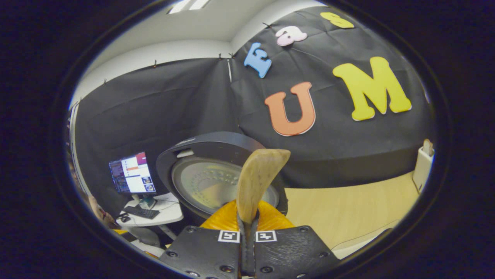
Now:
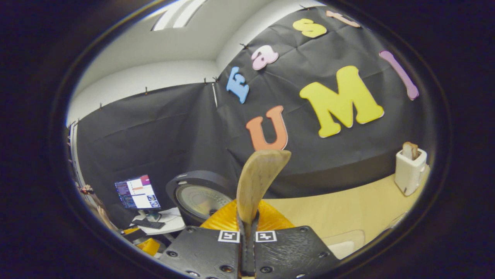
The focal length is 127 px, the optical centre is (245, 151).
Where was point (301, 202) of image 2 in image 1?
[323, 193]
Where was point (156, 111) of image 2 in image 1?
[163, 84]
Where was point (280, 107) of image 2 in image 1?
[308, 84]
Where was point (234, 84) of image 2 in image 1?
[254, 59]
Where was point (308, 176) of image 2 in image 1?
[333, 163]
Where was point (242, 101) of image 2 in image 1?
[261, 76]
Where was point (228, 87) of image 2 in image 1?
[246, 62]
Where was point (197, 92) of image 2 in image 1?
[210, 66]
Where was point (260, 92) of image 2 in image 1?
[284, 67]
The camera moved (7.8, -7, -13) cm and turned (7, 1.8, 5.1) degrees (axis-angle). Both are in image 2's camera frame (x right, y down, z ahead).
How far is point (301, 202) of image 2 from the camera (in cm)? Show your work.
Match in image 1: (323, 193)
Lens distortion: too large to triangulate
Depth by eye ≈ 62.8 cm
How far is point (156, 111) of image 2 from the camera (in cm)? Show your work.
Match in image 1: (163, 84)
Lens distortion: too large to triangulate
Depth by eye ≈ 104.9 cm
